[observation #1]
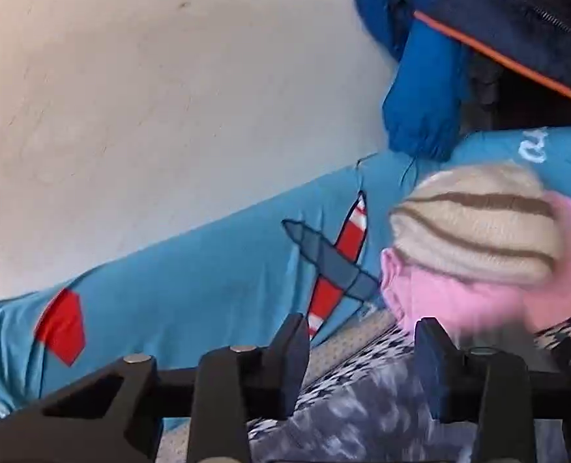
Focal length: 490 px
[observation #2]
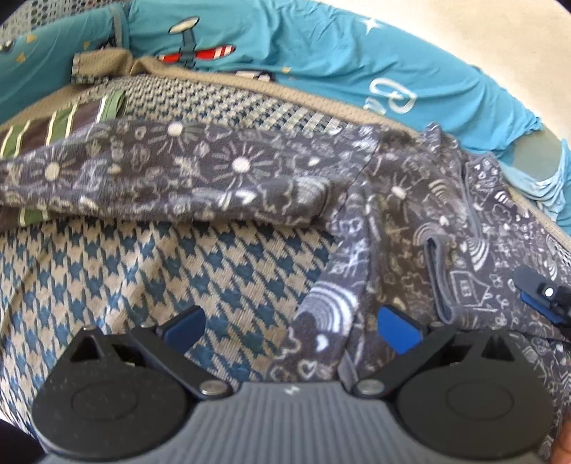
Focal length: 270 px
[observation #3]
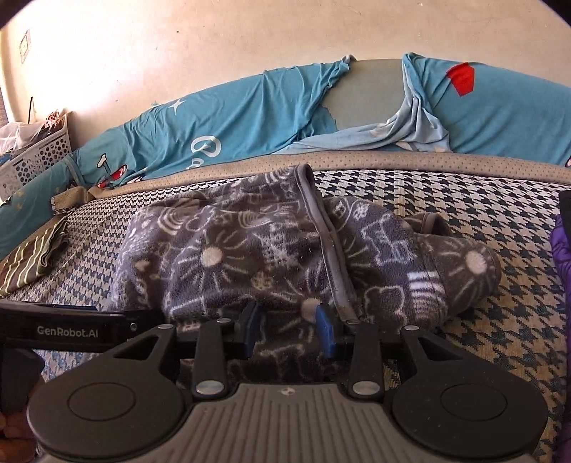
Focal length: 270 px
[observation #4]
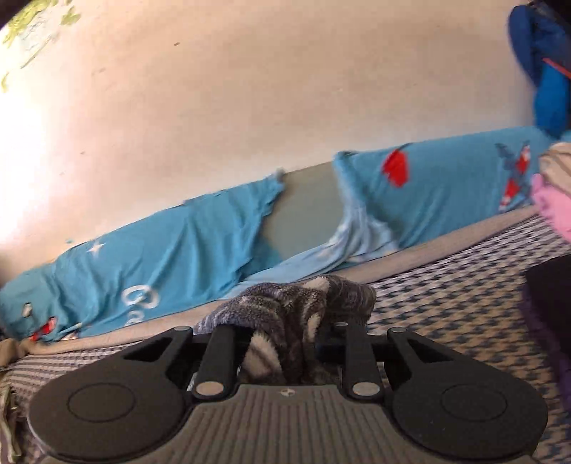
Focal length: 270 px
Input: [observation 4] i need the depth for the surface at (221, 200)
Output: ~40.0 cm
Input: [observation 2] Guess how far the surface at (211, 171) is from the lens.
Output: ~22.4 cm
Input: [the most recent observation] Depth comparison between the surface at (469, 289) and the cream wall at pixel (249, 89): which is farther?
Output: The cream wall at pixel (249, 89)
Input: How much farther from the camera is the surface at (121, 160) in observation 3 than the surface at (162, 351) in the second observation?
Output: 51.6 cm
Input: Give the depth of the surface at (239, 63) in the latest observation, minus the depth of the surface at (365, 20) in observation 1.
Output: -29.9 cm
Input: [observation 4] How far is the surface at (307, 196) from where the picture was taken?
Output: ~39.3 cm
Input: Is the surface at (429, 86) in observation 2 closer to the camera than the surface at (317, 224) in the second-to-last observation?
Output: No
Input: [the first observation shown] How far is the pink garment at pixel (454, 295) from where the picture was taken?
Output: ~45.5 cm
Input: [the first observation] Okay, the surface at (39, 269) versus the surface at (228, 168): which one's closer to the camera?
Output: The surface at (39, 269)
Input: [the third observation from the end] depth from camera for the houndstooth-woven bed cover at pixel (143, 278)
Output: ~15.6 cm
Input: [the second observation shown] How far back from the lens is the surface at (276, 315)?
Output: ~17.4 cm
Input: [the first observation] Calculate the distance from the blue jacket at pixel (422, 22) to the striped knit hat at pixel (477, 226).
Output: ~28.5 cm
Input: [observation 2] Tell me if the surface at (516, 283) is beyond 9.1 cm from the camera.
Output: Yes
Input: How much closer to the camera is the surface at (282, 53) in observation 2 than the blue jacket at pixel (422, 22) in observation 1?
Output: 21.8 cm
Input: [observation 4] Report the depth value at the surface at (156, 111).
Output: ~39.5 cm
